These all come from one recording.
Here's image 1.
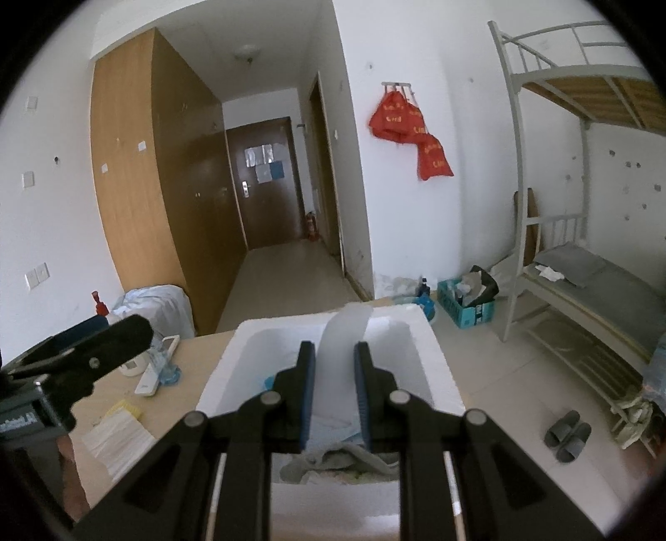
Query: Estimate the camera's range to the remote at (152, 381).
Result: ~36.8 cm.
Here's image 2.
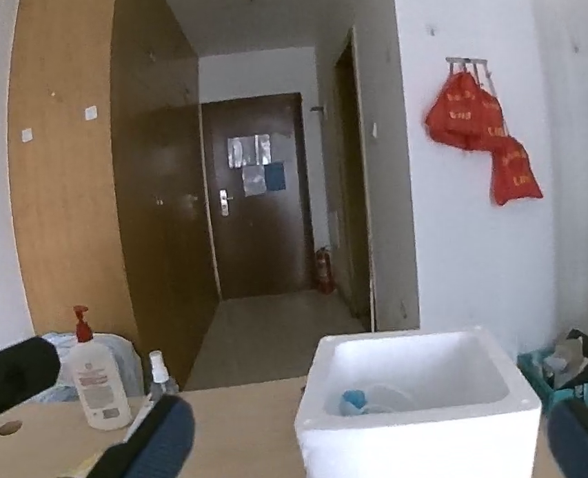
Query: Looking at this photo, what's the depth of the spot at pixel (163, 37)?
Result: ~264.0 cm.
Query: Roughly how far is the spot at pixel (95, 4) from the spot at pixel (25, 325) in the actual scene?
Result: ~151.8 cm.
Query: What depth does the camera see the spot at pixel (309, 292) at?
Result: ~428.3 cm.
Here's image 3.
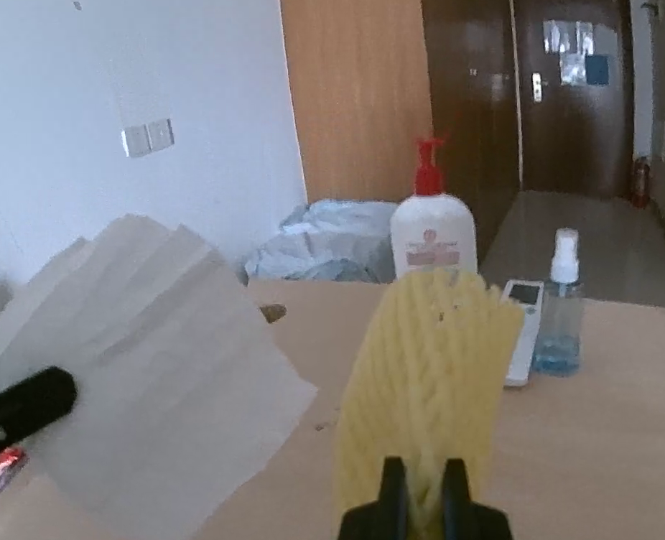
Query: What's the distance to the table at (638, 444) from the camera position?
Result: ~24.7 cm.
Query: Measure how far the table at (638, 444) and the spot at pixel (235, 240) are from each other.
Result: ~145.9 cm.
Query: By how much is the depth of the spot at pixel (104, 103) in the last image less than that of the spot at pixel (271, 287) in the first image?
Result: 151.4 cm.
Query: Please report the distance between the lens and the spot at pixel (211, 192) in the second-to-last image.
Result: ~422.8 cm.
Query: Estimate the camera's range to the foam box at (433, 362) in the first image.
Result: ~16.1 cm.
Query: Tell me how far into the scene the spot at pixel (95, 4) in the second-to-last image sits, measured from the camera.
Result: ~163.1 cm.
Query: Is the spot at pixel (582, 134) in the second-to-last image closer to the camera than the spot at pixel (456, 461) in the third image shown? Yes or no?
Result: No.
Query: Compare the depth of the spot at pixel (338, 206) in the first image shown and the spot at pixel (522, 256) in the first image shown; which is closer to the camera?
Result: The spot at pixel (522, 256) in the first image shown.
